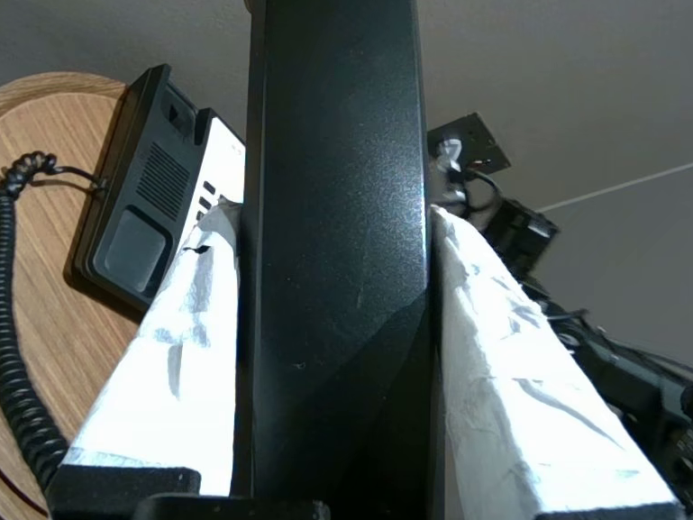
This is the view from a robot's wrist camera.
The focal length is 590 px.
measured depth of the spot at pixel (627, 16)	0.642m
measured depth of the spot at pixel (406, 243)	0.103m
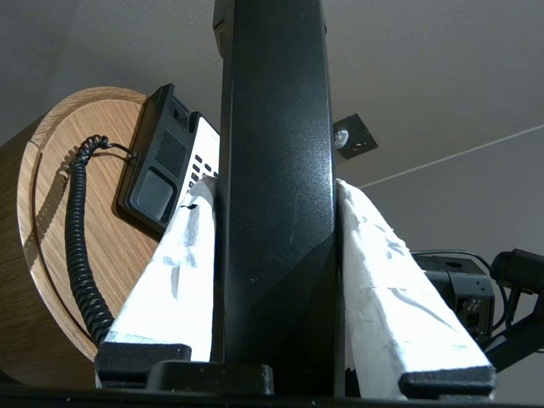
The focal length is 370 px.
measured depth of the spot at pixel (208, 17)	0.523m
measured depth of the phone handset near (273, 169)	0.106m
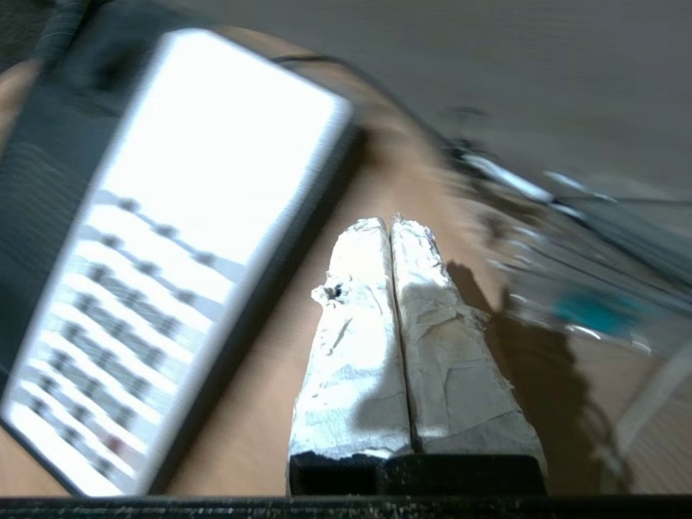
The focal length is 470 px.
measured depth of the spot at pixel (414, 202)	0.213m
measured depth of the keys near (122, 310)	0.204m
